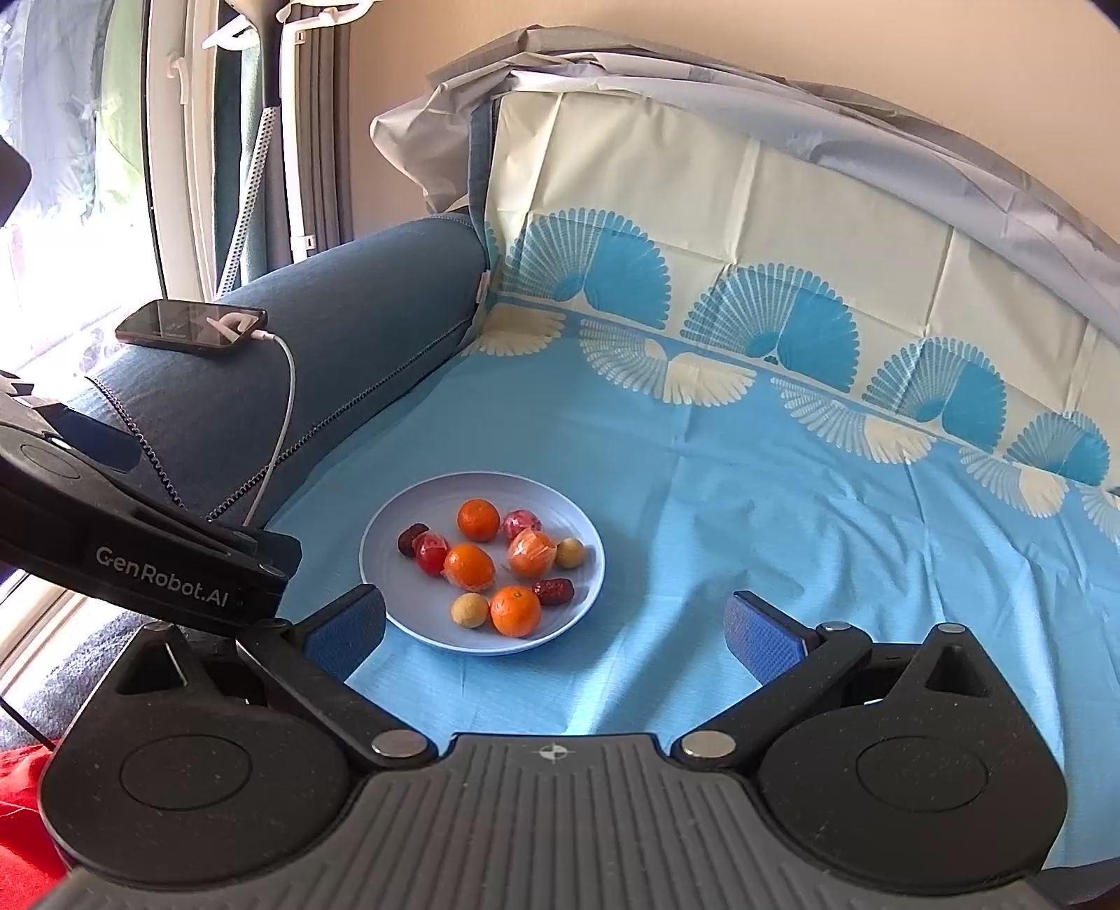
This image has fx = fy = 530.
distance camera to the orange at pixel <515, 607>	36.9 centimeters
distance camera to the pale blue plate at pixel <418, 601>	39.0 centimeters
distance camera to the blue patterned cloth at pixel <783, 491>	54.7 centimeters
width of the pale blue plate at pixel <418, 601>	19.8 centimeters
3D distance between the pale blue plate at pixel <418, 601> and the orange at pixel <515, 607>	8.1 centimeters
